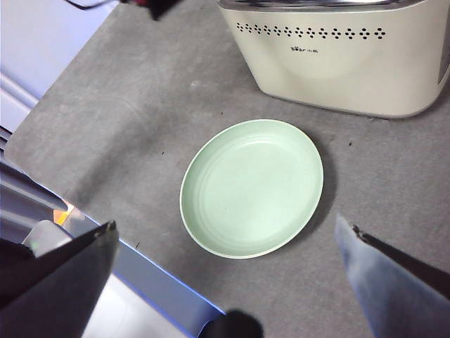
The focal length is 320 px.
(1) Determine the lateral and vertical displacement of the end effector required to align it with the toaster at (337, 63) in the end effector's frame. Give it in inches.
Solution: The in-plane displacement from the gripper axis to the toaster at (337, 63) amounts to 4.5 inches to the right and 2.1 inches up.
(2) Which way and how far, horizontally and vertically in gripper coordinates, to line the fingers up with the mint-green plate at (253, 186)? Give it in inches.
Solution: It's 1.2 inches to the right and 4.2 inches down in the gripper's frame.
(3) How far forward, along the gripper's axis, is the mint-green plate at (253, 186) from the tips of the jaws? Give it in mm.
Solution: About 275 millimeters.
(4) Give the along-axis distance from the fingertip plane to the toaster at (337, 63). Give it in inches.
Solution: I'd say 9.5 inches.
